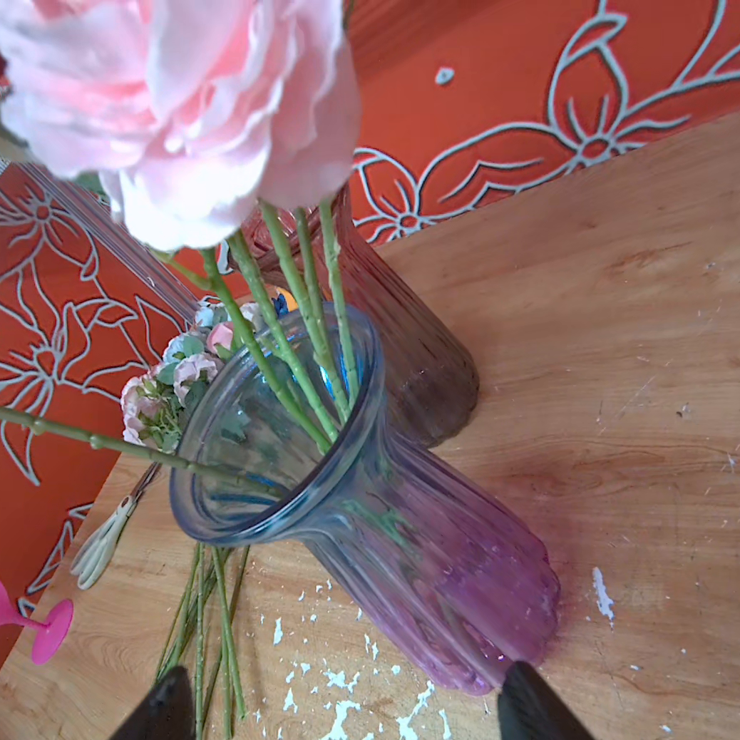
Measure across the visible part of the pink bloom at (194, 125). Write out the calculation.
Actual size ≈ 6.4 cm
Endpoints: (7, 125), (359, 125)
Apparent size = 359 − 7 = 352 px
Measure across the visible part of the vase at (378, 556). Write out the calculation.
Actual size ≈ 21.8 cm
Endpoints: (227, 363), (485, 692)
Apparent size = √((485 − 227)² + (692 − 363)²) = 418 px
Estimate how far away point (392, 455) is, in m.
0.193
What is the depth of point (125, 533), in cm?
64.4
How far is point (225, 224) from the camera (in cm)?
9.2
